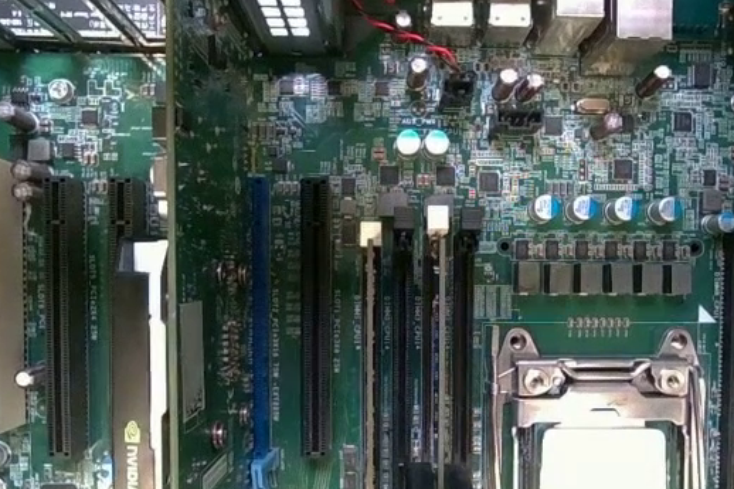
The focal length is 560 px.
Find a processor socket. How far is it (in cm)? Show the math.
Location: (604, 452)
Endpoints: (513, 444), (706, 446)
Apparent size = √((706 − 513)² + (446 − 444)²) = 193 px
True size ≈ 6.7 cm
Depth = focal length × true size ÷ apparent size = 560 × 6.7 ÷ 193 = 19.4 cm
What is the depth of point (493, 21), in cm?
17.0
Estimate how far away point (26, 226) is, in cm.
18.1
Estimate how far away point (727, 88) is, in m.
0.190
